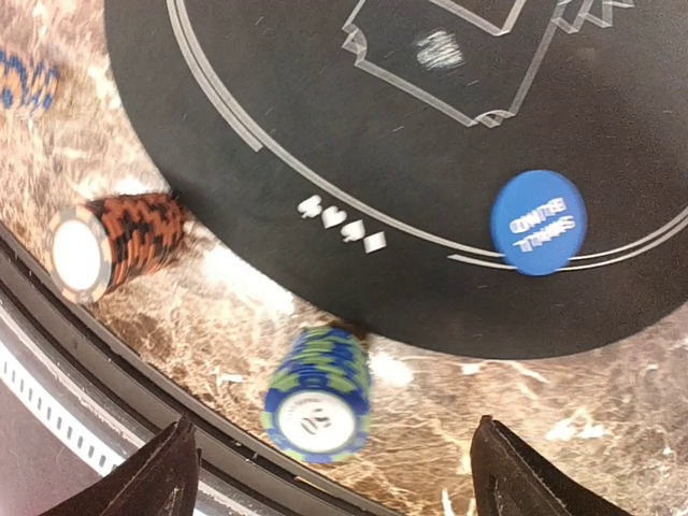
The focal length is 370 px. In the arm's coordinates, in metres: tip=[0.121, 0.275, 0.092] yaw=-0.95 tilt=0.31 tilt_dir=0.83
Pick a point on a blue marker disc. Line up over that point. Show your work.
Blue marker disc: pixel (539, 212)
Spot straight below the gripper: (340, 402)
Offset right in the picture ≈ 0.088 m
Offset up in the picture ≈ 0.063 m
Picture right, in the arm's axes = (cos(yaw), sin(yaw)) = (cos(-0.95), sin(-0.95)) = (0.582, -0.813)
Picture up, in the arm's axes = (-sin(yaw), cos(yaw)) = (0.813, 0.582)
Move = offset right × picture right + offset up × picture up = 0.088 × (0.582, -0.813) + 0.063 × (0.813, 0.582) = (0.102, -0.035) m
Target = tip + move = (0.121, 0.275) + (0.102, -0.035) = (0.223, 0.240) m
Length of the move = √(0.102² + (-0.035)²) = 0.108 m
Lined up before the move (within 0.02 m)? 0.108 ≥ 0.02, so no
